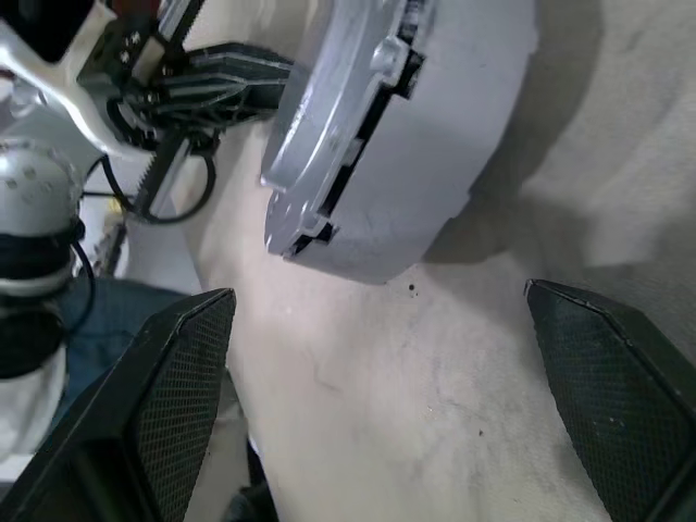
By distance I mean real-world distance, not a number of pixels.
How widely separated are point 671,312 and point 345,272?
6.7 cm

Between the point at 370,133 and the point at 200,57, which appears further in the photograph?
the point at 200,57

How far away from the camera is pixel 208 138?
18.7cm

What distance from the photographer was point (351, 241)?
9.3 centimetres

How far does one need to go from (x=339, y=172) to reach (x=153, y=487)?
0.061 meters

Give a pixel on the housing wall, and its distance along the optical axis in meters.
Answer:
(446, 143), 0.081 meters

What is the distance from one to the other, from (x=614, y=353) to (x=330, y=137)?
0.203ft

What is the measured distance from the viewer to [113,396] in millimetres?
60

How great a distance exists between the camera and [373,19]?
75 mm

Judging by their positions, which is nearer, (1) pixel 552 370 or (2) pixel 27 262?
(1) pixel 552 370

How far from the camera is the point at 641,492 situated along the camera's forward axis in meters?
0.063

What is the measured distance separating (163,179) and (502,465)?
0.157 meters

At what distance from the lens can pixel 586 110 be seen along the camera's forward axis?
3.72 inches

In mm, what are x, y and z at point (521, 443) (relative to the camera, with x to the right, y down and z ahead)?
(42, 43, 101)

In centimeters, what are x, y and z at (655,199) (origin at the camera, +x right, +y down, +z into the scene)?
(6.2, -1.2, 8.4)

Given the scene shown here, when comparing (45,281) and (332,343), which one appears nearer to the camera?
(332,343)

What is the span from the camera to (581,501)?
88 millimetres

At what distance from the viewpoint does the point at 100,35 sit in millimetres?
168
